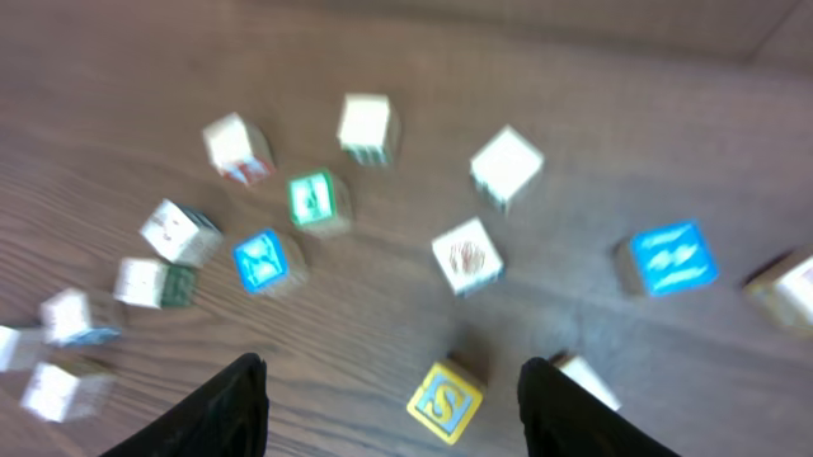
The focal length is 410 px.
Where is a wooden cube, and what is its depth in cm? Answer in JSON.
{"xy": [447, 399], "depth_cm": 21.4}
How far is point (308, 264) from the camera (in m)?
0.287
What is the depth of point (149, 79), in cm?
36.8
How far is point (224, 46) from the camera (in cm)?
35.4
